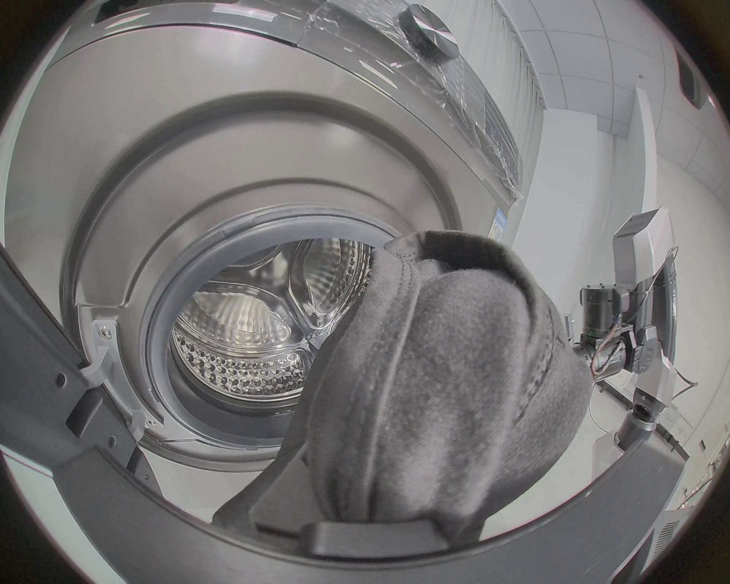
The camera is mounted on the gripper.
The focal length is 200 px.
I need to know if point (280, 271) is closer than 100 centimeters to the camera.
Yes.
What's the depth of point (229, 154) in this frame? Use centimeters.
8.5 centimeters.
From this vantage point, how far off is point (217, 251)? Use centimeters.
10.2 centimeters.
